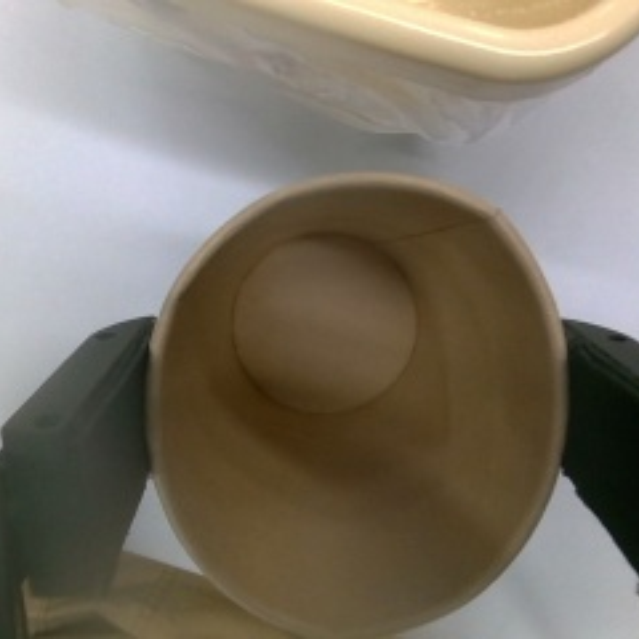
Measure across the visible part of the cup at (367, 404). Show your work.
True span ≈ 6.2 cm
Edge pixels: (147, 404), (565, 404)
Span in pixels = 565 - 147 = 418 px
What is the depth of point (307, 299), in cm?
16.2
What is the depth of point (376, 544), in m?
0.10
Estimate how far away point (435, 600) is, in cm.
8.4
